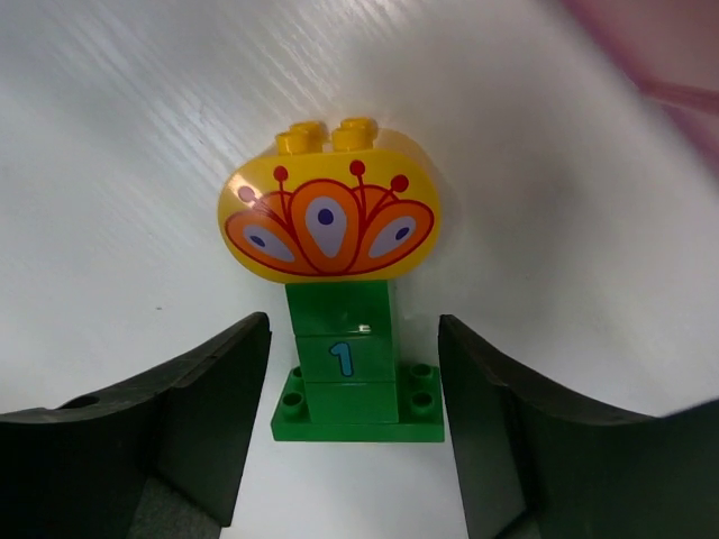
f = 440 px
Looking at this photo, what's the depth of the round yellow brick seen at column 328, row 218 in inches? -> around 4.7 inches
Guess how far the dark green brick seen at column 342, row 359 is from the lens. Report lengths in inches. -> around 5.5 inches
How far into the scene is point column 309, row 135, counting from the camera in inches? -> around 4.8 inches
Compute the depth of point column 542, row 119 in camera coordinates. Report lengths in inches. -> around 5.2 inches
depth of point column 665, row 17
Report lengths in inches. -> around 4.5 inches
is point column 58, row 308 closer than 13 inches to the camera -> yes
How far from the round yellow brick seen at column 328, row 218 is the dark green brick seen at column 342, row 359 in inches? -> around 1.9 inches
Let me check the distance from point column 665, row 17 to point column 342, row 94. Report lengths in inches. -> around 3.5 inches
